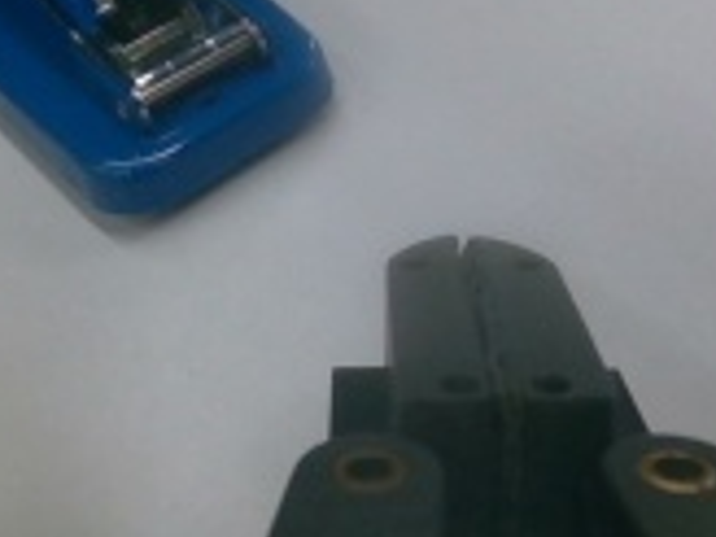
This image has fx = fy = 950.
**How far is the spot at pixel (x=185, y=416) to the spot at pixel (x=591, y=430) in inches? Just the number.**
3.1

**How far is the spot at pixel (x=434, y=229) away from the spot at pixel (x=285, y=10) in inches? Just the number.**
2.1

**What depth does the camera see the spot at pixel (x=128, y=347) at in inches? Just the number.**
5.8

**Can you see whether the spot at pixel (x=434, y=229) or the spot at pixel (x=591, y=430) is farther from the camera?**
spot at pixel (x=434, y=229)

**Tell me how far into the scene the spot at pixel (x=185, y=416) sits, measured from the camera. Report lengths in inches. Just the number.**
5.5

